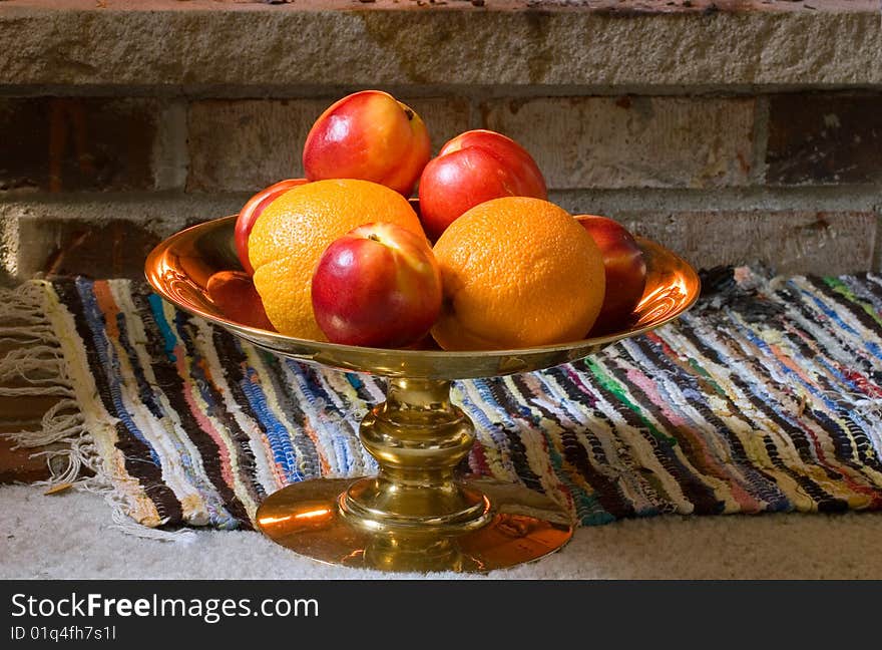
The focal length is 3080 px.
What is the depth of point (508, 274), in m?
1.451
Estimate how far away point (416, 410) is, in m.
1.536
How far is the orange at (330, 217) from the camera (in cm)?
147.1
